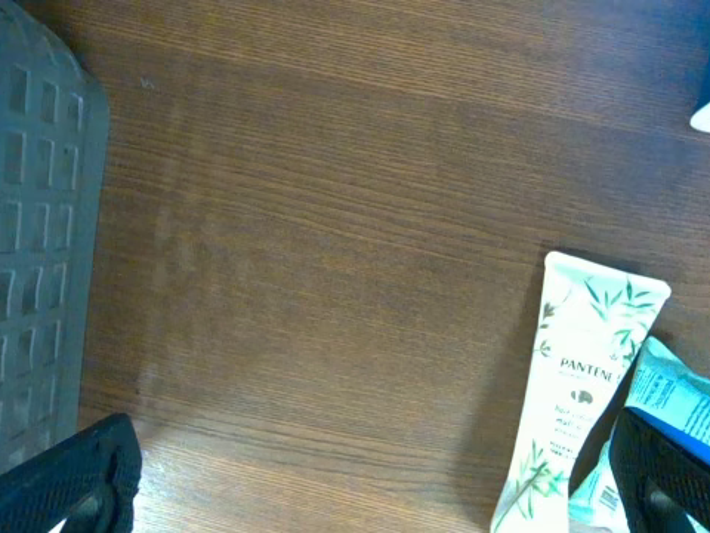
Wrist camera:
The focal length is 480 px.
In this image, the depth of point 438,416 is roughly 33.2 cm.
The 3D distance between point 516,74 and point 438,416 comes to 23.8 cm.
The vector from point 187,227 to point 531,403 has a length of 26.5 cm.
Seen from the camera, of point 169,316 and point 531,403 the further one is point 169,316.
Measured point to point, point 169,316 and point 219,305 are 3.9 cm apart.
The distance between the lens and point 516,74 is 31.4 cm.
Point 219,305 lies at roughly 34.9 cm from the camera.
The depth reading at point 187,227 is 35.0 cm.
